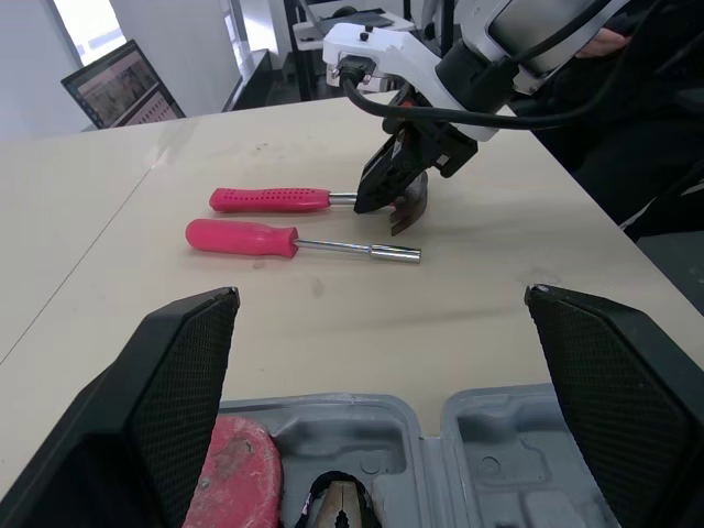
In the real scene, the point at column 524, row 262 and the point at column 46, row 295 are separated by 33.6 centimetres, point to point.
The point at column 198, row 378 is at a depth of 7.6 centimetres.
The point at column 524, row 262 lies at roughly 26.9 centimetres from the camera.
distance from the point at column 620, row 470 to the point at column 526, row 491 is roughly 10.5 centimetres
Comparing the point at column 620, row 470 and the point at column 526, row 491, the smaller distance from the camera belongs to the point at column 620, row 470.
The point at column 326, row 312 lies at a distance from the point at column 83, row 290 of about 18.8 centimetres.
